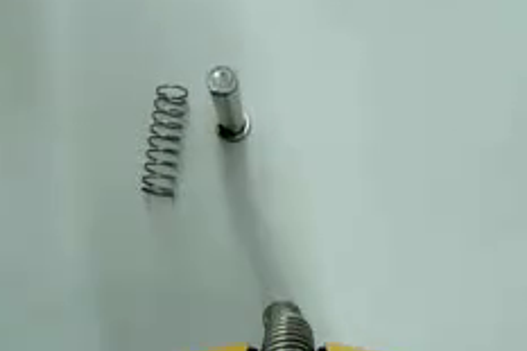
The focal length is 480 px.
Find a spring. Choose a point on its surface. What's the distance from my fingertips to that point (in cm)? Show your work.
Where the fingertips would meet: at (303, 342), depth ≈ 12.5 cm
Spring: at (173, 100), depth ≈ 22.7 cm
Forward = object depth − fingertip depth = 22.7 − 12.5 = 10.2 cm
Right of the fingertips ≈ -6.1 cm
Down from the fingertips ≈ -7.3 cm
Total distance = √(forward² + right² + down²) = √(10.2² + (-6.1)² + (-7.3)²) = 13.9 cm
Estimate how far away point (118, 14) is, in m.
0.244
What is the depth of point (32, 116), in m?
0.224
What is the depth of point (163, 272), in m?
0.205
